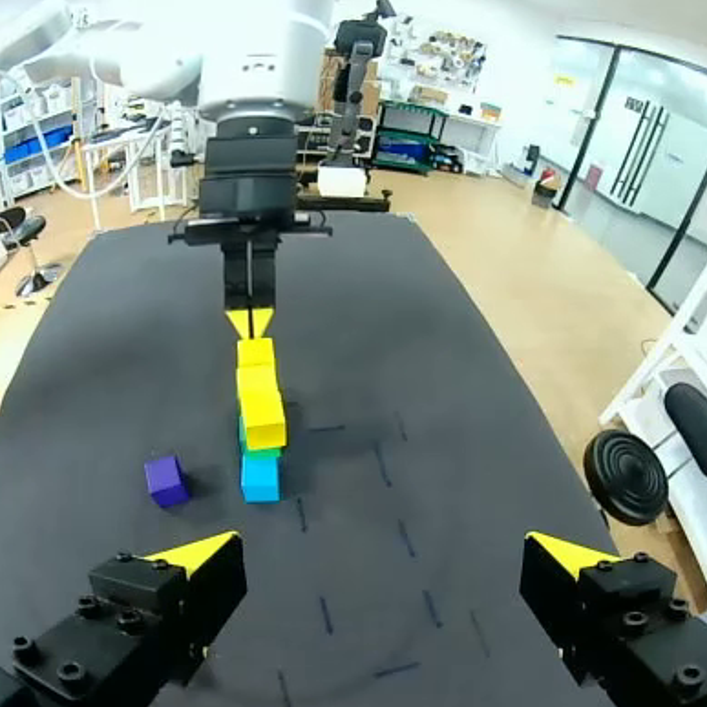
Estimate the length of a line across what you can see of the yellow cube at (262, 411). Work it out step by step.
True size ≈ 4.5 cm
Edges: (259, 389), (268, 449)
Size in the image = √((268 - 259)² + (449 - 389)²) = 61 px
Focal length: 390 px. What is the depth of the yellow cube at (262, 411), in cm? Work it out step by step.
Depth = focal length × true size / size in the image = 390 × 4.5 / 61 = 28.8 cm
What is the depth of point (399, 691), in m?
0.232
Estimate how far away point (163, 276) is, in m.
0.489
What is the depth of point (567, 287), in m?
2.392
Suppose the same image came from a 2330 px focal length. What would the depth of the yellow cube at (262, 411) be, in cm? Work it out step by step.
Depth = focal length × true size / size in the image = 2330 × 4.5 / 61 = 171.9 cm
